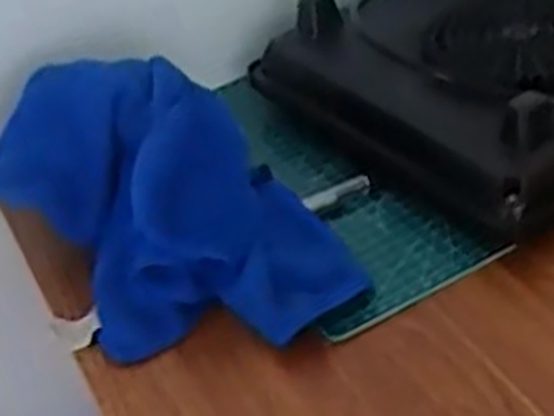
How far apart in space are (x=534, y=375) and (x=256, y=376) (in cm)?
14.3

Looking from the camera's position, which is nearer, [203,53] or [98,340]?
[98,340]

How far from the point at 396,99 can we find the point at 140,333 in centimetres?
21.7

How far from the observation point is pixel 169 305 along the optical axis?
1.839 ft

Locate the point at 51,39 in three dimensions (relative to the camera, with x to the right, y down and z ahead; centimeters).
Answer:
(-13.6, -10.2, 66.3)

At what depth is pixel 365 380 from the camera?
0.51 metres

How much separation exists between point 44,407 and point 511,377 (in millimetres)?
483

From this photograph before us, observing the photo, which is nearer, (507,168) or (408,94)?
(507,168)

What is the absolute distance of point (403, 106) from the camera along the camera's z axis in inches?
25.47

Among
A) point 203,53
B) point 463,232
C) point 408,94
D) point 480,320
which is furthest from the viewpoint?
point 203,53

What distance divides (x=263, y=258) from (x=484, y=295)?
123 mm

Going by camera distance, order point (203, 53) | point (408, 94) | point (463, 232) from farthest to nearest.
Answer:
point (203, 53)
point (408, 94)
point (463, 232)

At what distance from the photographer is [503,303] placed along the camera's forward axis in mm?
534

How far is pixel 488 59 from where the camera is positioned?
642 millimetres

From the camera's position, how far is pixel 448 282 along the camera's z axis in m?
0.56

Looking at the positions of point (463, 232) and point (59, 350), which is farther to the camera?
point (59, 350)

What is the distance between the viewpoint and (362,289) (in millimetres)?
546

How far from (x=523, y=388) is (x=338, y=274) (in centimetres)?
12.1

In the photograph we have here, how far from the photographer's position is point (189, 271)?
57.1 cm

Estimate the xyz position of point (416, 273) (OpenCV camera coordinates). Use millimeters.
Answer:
(77, 36, 573)

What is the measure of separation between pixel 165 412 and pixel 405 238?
6.87 inches

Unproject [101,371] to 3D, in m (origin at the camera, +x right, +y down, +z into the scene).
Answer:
(-0.093, 0.087, 0.568)

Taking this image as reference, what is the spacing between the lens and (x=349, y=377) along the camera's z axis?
1.708ft
